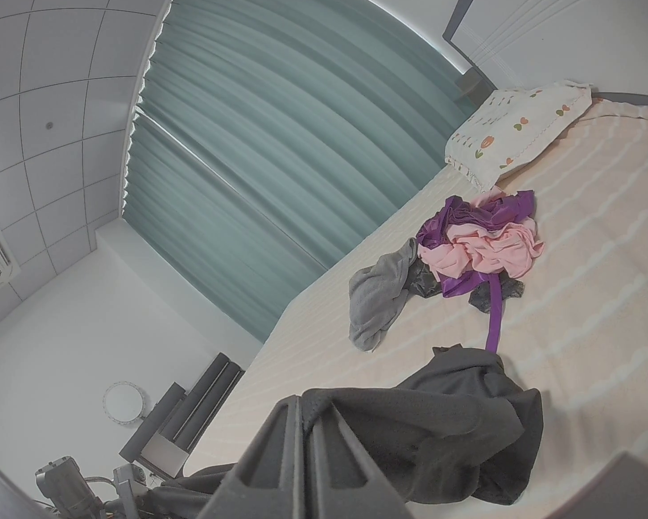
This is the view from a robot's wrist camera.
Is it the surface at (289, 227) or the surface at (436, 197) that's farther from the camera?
the surface at (289, 227)

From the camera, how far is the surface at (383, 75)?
1.22 m

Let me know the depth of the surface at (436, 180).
1.06 m

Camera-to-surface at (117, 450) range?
1.39 m

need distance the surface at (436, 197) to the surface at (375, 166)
0.72 m

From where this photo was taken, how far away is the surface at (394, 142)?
1.42 m

